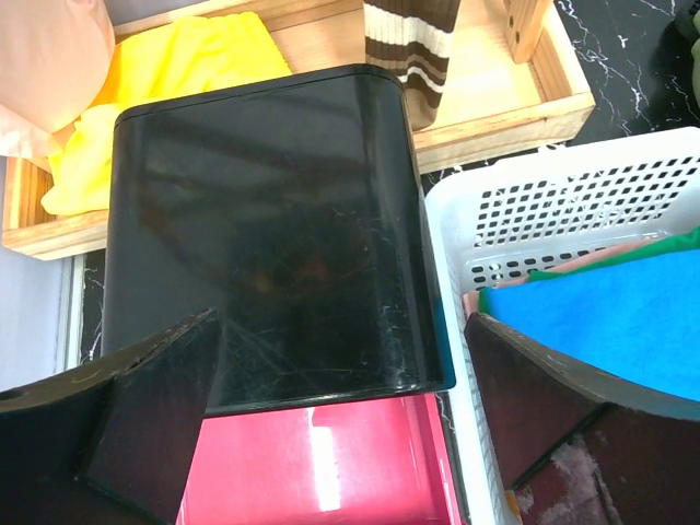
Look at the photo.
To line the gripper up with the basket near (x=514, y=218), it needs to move 13.4 centimetres right.
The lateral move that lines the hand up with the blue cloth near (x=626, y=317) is 18.3 centimetres right.
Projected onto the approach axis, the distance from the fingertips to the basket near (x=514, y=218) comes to 17.4 centimetres.
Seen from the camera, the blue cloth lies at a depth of 27.9 centimetres.
